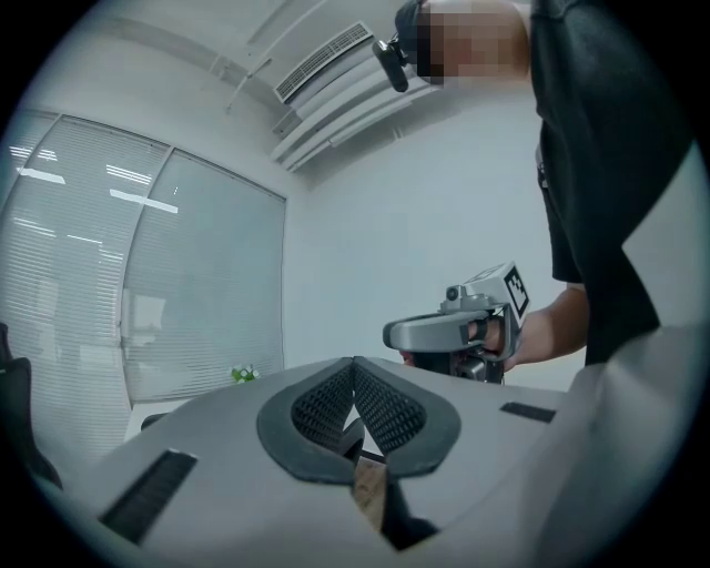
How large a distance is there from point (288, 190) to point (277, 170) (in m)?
0.23

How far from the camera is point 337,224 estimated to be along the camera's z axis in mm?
1412

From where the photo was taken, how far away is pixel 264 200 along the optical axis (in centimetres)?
127.7

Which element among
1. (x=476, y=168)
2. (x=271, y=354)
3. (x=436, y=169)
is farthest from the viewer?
(x=271, y=354)

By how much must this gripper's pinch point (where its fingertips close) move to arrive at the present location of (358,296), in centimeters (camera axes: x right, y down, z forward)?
(1.9, 5.0, 108.0)

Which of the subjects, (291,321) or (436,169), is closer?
(436,169)

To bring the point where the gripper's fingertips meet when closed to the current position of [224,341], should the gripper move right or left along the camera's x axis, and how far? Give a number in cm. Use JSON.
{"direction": "left", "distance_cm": 87.1}

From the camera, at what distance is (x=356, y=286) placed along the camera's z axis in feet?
3.98

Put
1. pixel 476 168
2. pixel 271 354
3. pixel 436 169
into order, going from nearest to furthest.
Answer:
pixel 476 168 → pixel 436 169 → pixel 271 354

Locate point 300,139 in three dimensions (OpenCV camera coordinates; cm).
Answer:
(-53.2, -138.8, 128.4)

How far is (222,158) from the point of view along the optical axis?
36.30 inches

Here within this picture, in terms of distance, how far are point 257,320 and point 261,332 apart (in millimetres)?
98

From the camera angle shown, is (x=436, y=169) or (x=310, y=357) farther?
(x=310, y=357)

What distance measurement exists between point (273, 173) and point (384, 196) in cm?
109.0

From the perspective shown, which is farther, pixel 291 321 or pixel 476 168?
pixel 291 321

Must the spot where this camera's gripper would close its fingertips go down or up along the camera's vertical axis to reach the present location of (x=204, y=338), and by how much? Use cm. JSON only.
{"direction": "down", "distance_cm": 29.9}

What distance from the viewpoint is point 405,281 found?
1.03 m

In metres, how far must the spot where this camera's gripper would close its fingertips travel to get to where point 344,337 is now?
1.15

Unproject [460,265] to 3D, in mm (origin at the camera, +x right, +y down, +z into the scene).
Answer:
(604, -96, 862)

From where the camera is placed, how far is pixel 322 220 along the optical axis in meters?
1.53

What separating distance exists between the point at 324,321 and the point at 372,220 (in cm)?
87.7

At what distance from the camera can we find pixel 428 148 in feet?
3.36

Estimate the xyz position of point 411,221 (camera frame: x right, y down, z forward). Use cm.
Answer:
(37.6, -41.2, 105.8)

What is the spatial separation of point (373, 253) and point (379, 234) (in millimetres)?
147

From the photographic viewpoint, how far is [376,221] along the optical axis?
1204mm

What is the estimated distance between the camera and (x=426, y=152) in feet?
3.39

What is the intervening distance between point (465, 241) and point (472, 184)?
0.40 m
